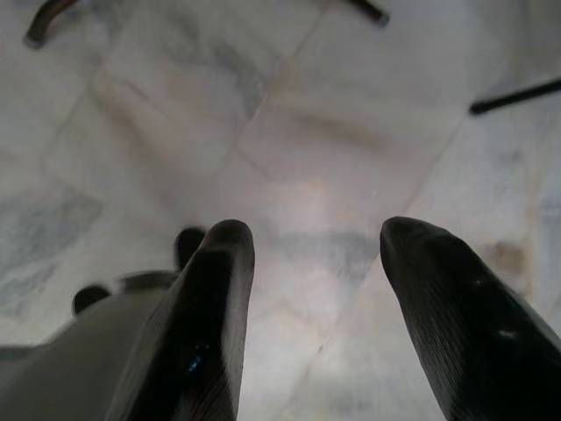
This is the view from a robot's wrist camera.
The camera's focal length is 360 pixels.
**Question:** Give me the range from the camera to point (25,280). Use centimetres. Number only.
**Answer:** 62

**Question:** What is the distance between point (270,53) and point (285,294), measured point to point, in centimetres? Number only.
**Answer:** 44

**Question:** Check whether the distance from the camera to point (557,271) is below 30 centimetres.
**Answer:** no

